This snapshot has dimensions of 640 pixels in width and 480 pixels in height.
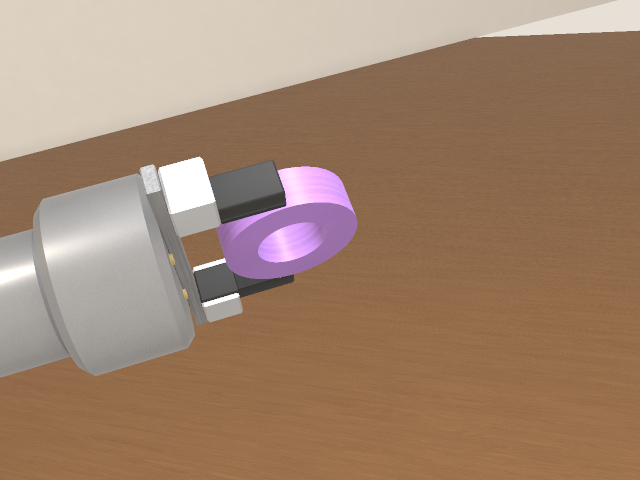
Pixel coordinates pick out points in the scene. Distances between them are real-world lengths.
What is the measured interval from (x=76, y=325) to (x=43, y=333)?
0.065 feet

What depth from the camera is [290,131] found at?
3.437 metres

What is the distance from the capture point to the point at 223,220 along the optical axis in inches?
12.71

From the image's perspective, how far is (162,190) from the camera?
30.5cm

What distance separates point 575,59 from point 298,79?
4.443 feet

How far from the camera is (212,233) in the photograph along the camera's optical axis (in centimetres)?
264.5

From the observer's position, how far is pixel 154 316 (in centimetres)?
31.7

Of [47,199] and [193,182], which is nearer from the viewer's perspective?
[193,182]

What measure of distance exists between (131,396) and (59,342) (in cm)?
165.4

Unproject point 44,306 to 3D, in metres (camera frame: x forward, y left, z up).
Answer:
(0.317, 0.110, -0.026)

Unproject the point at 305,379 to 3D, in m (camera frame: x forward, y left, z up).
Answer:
(1.873, 0.034, -0.329)

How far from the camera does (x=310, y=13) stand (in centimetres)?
395.3

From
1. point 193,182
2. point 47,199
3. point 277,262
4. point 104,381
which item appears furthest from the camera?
point 104,381

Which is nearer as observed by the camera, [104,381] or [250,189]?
[250,189]

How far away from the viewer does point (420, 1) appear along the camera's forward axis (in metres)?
4.173

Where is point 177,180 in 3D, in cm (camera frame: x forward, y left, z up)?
(30.9, 5.5, 2.3)

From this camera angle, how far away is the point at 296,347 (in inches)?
78.51

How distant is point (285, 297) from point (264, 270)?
185.5cm

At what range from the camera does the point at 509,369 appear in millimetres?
1802

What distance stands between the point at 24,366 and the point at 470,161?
2655 mm

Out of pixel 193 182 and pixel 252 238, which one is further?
pixel 252 238

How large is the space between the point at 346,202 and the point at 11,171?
11.238 ft

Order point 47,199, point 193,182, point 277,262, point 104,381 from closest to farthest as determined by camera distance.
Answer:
point 193,182
point 47,199
point 277,262
point 104,381
